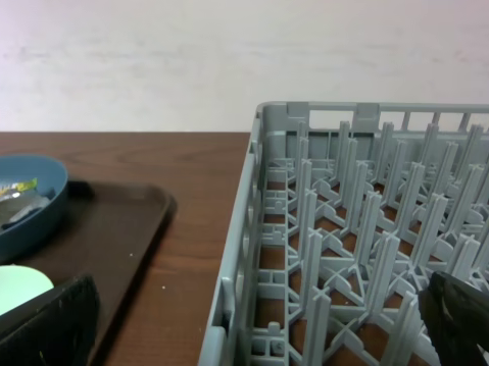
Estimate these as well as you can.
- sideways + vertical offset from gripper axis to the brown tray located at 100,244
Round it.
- Shift 17 centimetres left and 14 centimetres down.
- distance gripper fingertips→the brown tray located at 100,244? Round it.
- Close to 32 centimetres.
